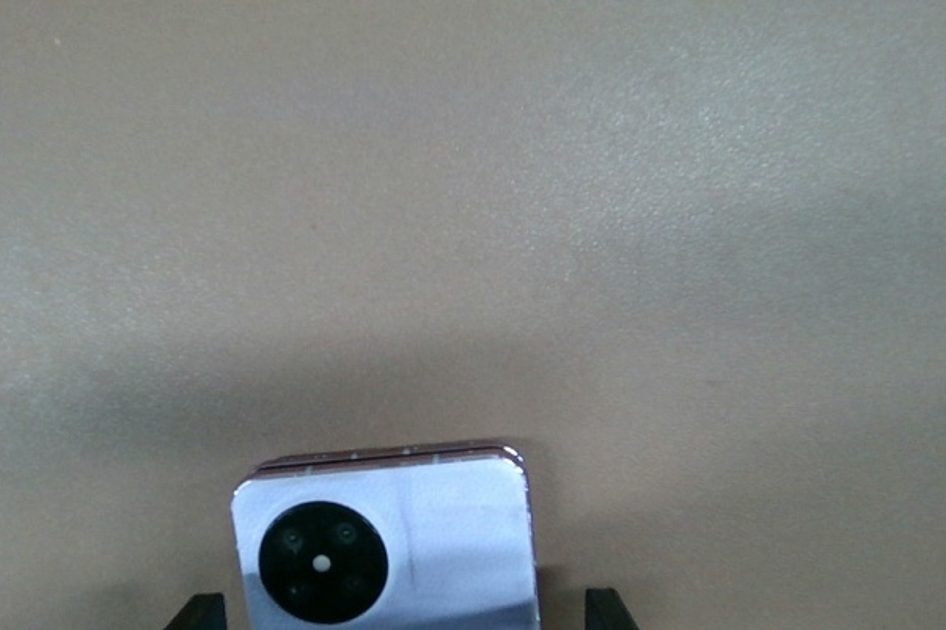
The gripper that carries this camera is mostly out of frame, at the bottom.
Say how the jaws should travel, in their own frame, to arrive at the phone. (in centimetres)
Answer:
Left: 0.3 cm, then up: 1.8 cm, then back: 1.4 cm
